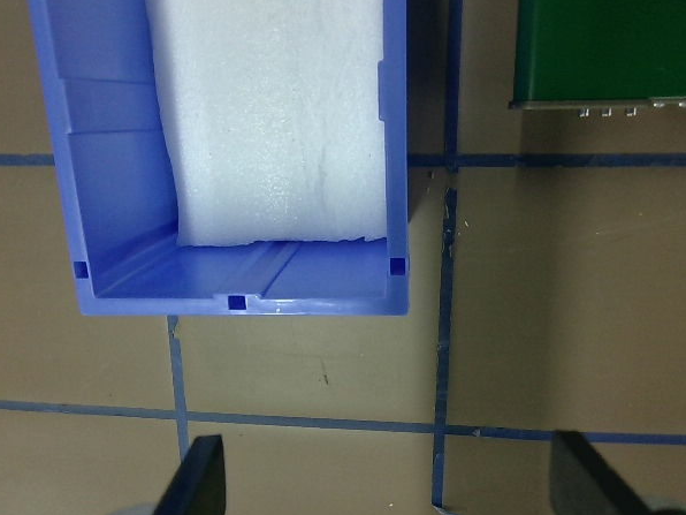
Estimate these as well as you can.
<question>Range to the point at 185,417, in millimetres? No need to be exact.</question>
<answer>501</answer>
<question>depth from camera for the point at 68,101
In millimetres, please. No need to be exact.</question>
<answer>299</answer>
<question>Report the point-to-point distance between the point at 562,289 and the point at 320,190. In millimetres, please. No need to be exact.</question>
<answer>211</answer>
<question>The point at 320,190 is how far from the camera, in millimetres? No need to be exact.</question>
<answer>399</answer>
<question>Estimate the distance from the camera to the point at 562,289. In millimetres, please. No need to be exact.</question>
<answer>433</answer>
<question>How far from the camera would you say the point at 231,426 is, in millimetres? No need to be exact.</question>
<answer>499</answer>
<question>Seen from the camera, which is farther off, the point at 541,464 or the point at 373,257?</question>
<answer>point at 541,464</answer>
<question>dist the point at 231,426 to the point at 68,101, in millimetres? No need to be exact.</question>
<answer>320</answer>
